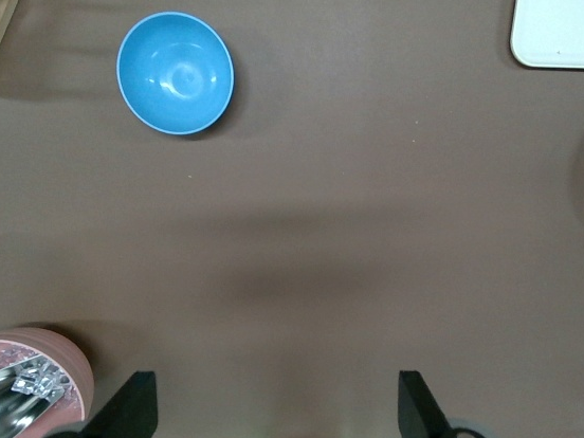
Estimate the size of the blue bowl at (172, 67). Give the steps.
Real span ≈ 13.3 cm
Opposite edges: (134, 113), (215, 32)
Span in pixels = √((215 - 134)² + (113 - 32)²) = 115 px
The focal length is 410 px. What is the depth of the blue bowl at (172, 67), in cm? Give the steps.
Distance from the camera = focal length × real span / span in pixels = 410 × 13.3 / 115 = 47.4 cm
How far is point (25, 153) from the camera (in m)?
0.539
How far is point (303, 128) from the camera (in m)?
0.535
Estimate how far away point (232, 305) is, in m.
0.598
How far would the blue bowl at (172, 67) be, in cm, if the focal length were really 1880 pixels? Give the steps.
Distance from the camera = focal length × real span / span in pixels = 1880 × 13.3 / 115 = 217.4 cm
